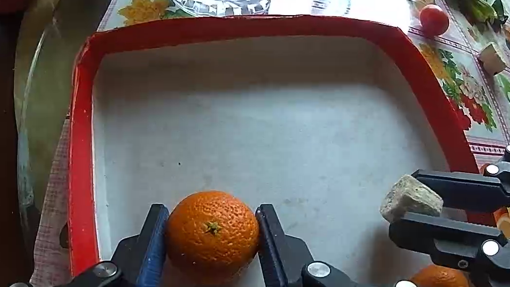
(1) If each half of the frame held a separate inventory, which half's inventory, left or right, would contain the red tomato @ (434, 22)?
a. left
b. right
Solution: b. right
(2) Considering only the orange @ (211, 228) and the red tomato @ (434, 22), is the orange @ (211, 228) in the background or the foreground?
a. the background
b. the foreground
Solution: b. the foreground
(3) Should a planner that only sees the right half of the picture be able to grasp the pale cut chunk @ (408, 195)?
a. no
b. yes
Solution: b. yes
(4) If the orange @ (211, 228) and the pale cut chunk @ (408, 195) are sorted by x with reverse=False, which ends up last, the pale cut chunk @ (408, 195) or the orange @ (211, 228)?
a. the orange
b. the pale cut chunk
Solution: b. the pale cut chunk
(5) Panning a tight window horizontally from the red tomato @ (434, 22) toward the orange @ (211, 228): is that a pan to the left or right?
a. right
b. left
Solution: b. left
